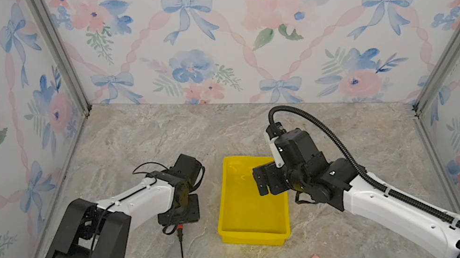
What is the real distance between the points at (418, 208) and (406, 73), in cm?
77.8
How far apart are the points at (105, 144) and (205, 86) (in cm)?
37.7
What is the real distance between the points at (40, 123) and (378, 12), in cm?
100.8
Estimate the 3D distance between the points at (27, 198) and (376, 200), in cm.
86.4
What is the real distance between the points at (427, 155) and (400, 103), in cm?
22.5
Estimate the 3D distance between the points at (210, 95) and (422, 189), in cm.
73.1
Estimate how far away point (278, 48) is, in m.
1.087
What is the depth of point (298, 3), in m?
0.975
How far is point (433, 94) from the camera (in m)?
1.164
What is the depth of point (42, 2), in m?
0.943
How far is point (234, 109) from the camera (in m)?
1.222
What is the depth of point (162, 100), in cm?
124.5
